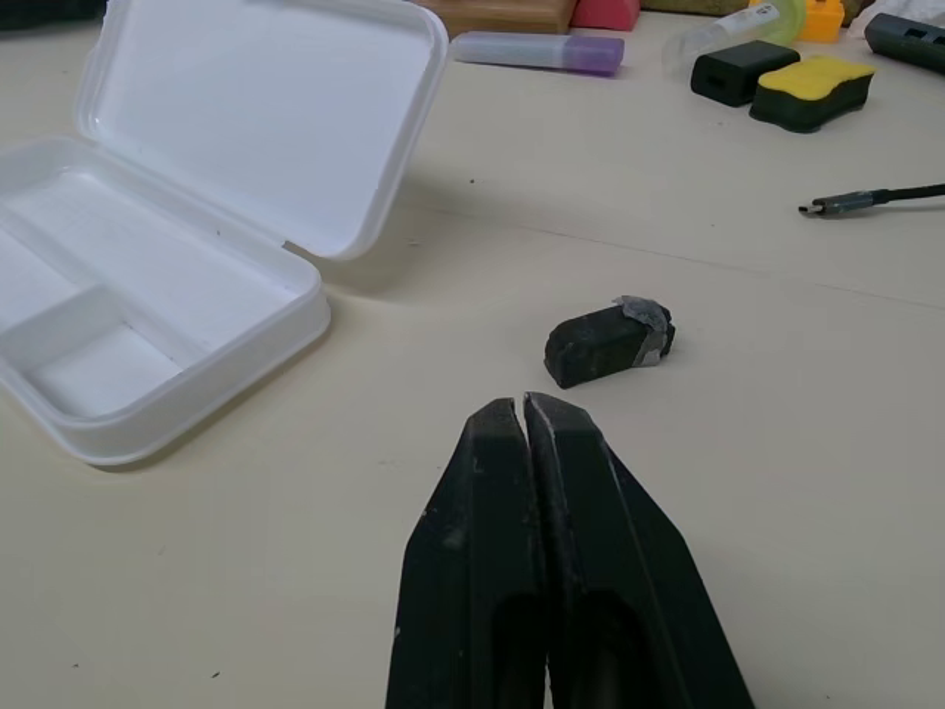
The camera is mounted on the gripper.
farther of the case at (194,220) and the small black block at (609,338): The case
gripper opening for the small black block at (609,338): 21 millimeters
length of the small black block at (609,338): 42 millimeters
